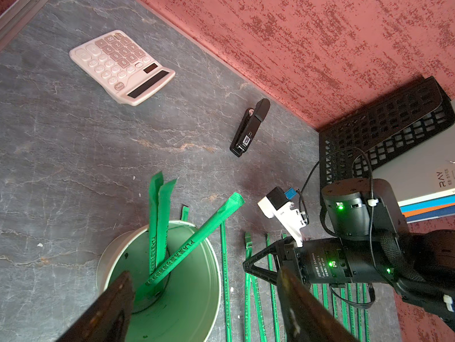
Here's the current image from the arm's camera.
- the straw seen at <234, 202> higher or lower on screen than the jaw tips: Higher.
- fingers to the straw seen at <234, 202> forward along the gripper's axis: 6.6cm.
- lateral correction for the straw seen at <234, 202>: Right.
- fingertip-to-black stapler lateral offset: Right: 11.9cm.
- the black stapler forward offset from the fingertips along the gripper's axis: 39.4cm.
